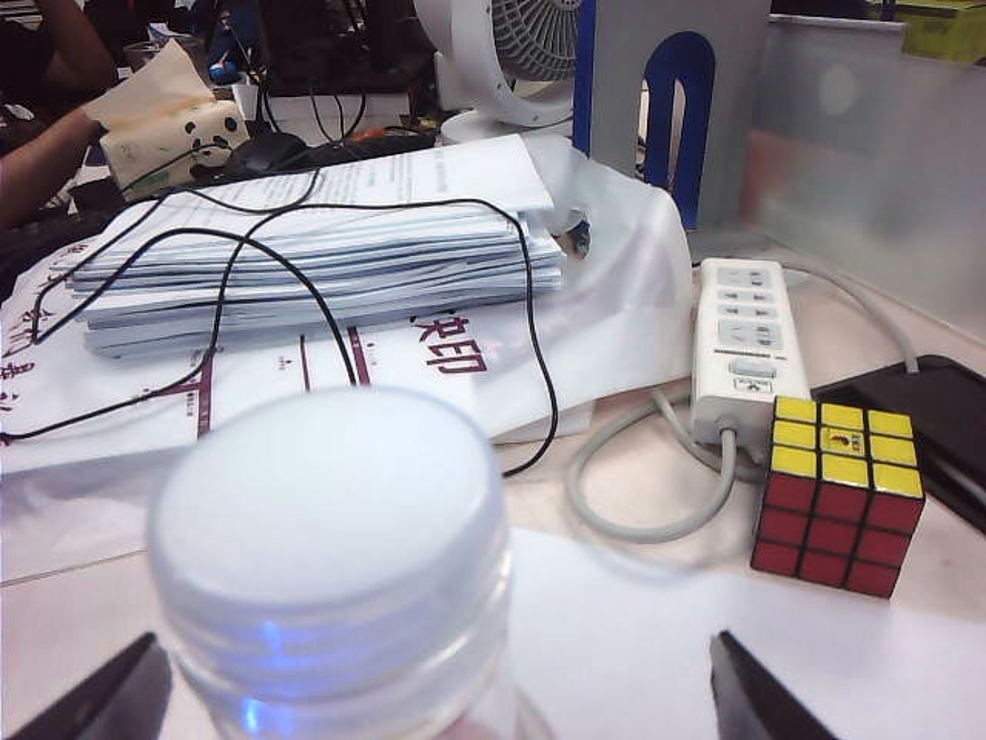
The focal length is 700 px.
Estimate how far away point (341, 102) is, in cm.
92.3
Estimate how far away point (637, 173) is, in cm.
59.3
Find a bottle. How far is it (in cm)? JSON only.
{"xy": [330, 546], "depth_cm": 7.1}
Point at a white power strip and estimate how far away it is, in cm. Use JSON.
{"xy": [747, 355], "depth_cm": 38.6}
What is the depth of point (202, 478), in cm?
8.1
